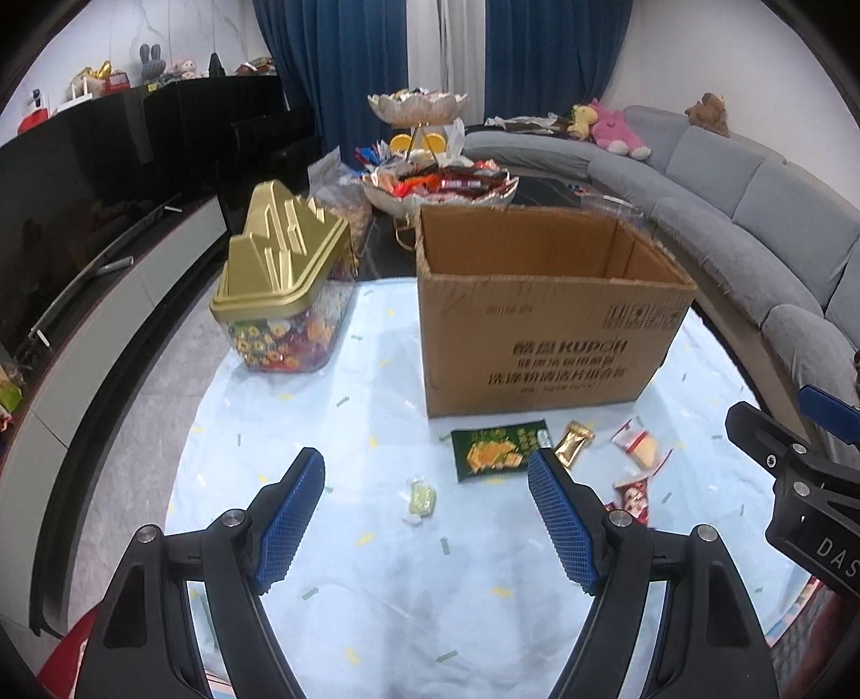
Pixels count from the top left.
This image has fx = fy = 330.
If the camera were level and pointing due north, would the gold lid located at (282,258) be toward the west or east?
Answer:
west
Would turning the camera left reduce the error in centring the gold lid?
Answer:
yes
